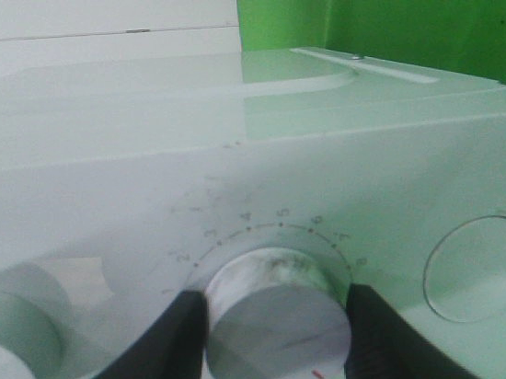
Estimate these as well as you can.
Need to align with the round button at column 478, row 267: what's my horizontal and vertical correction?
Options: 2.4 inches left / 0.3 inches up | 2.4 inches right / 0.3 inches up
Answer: 2.4 inches right / 0.3 inches up
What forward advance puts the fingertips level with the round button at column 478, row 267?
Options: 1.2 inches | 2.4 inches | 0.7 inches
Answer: 0.7 inches
